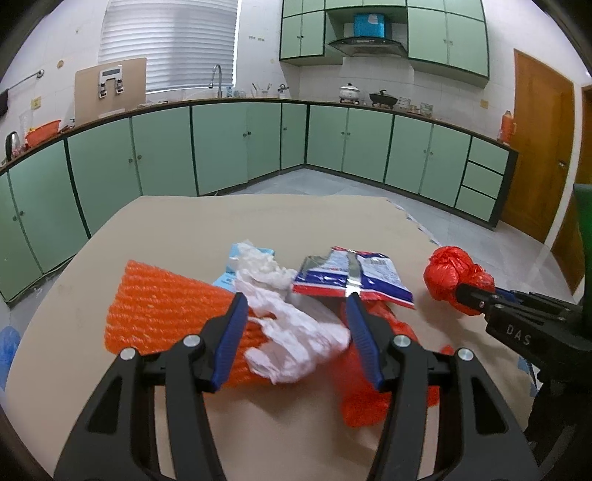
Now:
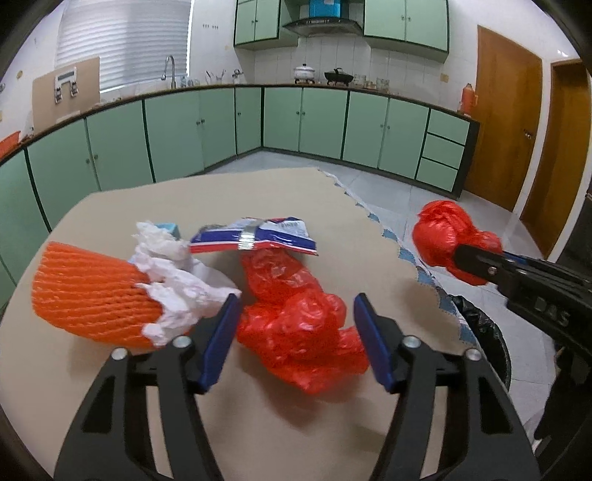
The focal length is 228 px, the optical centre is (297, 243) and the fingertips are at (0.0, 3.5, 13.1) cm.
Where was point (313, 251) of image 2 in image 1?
[410, 304]
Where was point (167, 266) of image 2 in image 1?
[277, 302]
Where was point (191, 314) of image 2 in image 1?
[312, 364]
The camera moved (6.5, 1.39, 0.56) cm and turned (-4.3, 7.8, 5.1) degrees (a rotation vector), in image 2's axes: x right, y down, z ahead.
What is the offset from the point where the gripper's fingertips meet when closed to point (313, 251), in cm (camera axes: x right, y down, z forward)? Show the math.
In image 1: (410, 304)
Lens distortion: too large to triangulate
Depth: about 15.7 cm
Right of the camera = (x - centre x) * depth / focal length = (313 - 297) * 15.7 / 228 = 1.1 cm
Down from the camera = (y - centre y) * depth / focal length = (251 - 243) * 15.7 / 228 = 0.6 cm
From the fingertips = (right, down, depth) - fingertips = (1.1, 0.6, 15.7) - (0.0, 3.5, 13.1) = (1.1, -2.9, 2.6) cm
Between the fingers? no
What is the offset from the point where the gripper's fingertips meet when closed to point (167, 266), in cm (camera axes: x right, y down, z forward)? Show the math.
In image 1: (277, 302)
Lens distortion: too large to triangulate
Depth: about 13.5 cm
Right of the camera: about -8.8 cm
Down from the camera: about 1.6 cm
From the fingertips = (right, down, depth) - fingertips = (-8.8, 1.6, 13.5) - (0.0, 3.5, 13.1) = (-8.8, -1.9, 0.4) cm
Between the fingers? no
